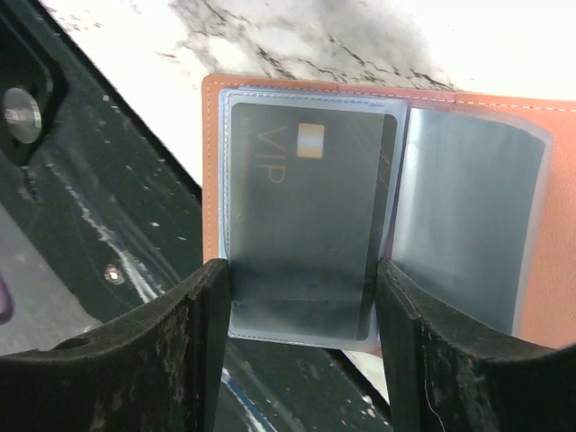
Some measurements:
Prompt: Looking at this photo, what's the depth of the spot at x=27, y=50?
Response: Around 21.4 cm.

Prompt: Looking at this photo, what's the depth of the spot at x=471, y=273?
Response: Around 12.6 cm.

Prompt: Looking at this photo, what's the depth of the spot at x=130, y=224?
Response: Around 21.6 cm.

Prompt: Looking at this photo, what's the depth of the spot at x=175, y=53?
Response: Around 17.5 cm.

